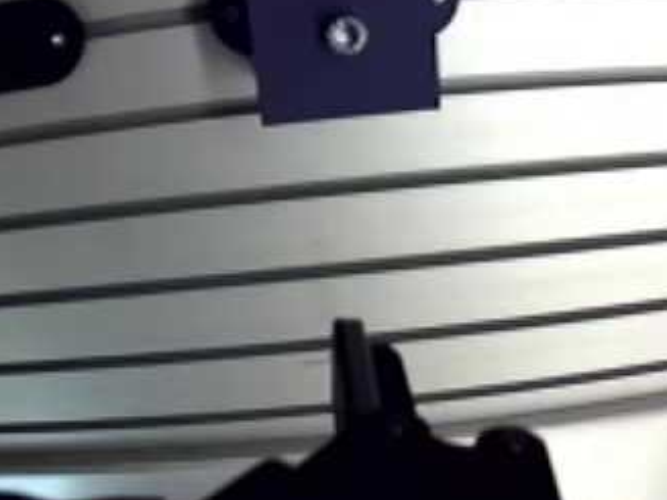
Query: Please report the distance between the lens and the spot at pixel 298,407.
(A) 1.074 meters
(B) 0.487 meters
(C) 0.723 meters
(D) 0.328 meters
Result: B
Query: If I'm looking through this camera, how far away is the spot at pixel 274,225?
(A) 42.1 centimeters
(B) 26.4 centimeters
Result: A
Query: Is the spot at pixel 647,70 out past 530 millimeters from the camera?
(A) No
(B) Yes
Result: A
